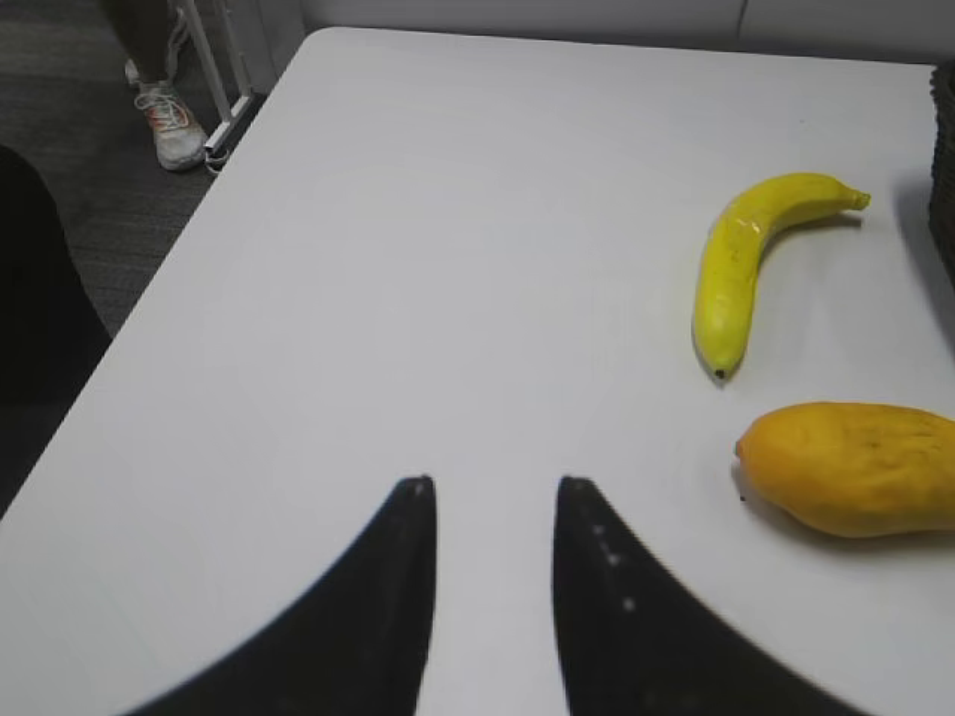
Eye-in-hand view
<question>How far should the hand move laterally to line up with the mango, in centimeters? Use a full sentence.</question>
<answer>The lateral shift required before the jaws line up with the mango is 14.7 cm to the right.</answer>
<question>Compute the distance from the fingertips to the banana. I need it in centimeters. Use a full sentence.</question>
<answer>The banana is located 32.6 cm from the end effector's fingertips.</answer>
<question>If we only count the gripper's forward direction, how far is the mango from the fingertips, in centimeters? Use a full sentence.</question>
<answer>Along where the gripper points, the separation between its tips and the mango is 16.1 cm.</answer>
